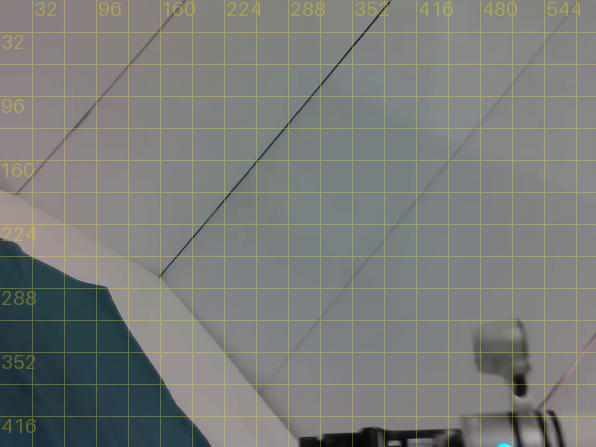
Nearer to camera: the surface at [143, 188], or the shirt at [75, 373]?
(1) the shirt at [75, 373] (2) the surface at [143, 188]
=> (1) the shirt at [75, 373]
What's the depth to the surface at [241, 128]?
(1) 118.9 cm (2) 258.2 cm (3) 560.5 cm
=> (1) 118.9 cm
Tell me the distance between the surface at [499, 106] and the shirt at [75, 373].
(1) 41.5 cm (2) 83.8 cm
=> (2) 83.8 cm
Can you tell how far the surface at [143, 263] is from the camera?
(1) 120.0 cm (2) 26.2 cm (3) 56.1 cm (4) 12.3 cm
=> (1) 120.0 cm
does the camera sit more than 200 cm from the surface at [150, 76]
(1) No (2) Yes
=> (1) No
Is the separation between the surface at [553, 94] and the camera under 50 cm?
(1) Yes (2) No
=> (2) No
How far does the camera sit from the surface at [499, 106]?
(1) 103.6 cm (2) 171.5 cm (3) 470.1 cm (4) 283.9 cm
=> (1) 103.6 cm
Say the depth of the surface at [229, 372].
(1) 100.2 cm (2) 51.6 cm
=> (1) 100.2 cm
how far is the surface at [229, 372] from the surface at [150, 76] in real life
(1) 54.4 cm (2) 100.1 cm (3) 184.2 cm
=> (1) 54.4 cm
